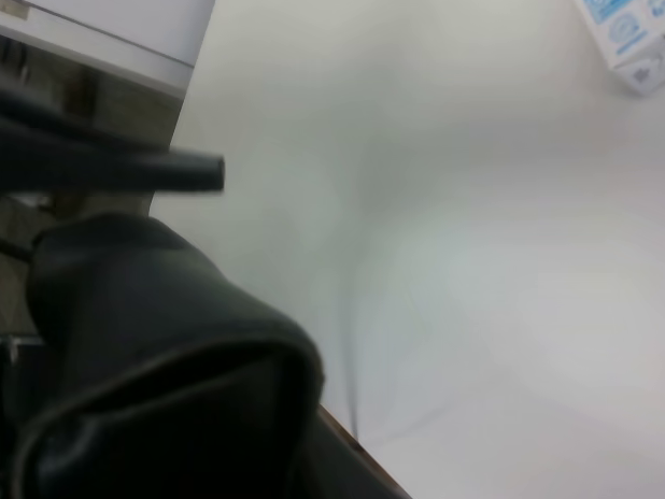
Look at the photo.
I wonder if point (228, 52) is further away from the camera than point (582, 184).
=> yes
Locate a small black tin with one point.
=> I don't see any small black tin in this image.
Checking: how far is point (411, 229) from my camera right now? Round it. Answer in a sentence.
=> The distance from the camera to point (411, 229) comes out to 42 cm.
